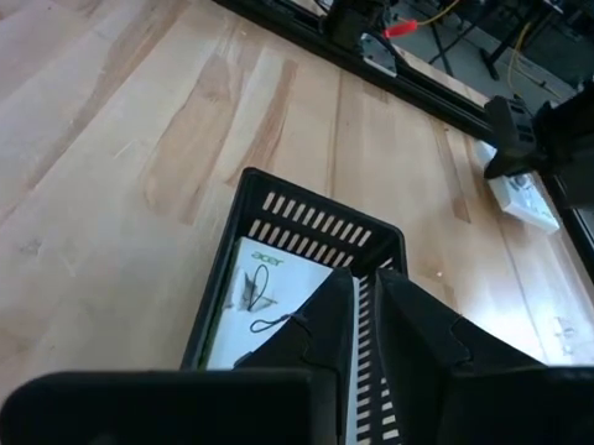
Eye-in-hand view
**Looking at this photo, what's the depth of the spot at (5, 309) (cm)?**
About 19.7 cm.

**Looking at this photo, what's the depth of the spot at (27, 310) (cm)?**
About 20.0 cm.

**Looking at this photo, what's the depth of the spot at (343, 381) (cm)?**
About 6.5 cm.

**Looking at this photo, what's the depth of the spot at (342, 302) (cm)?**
About 8.1 cm.

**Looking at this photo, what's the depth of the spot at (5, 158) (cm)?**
About 24.4 cm.

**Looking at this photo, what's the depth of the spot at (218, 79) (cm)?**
About 38.2 cm.

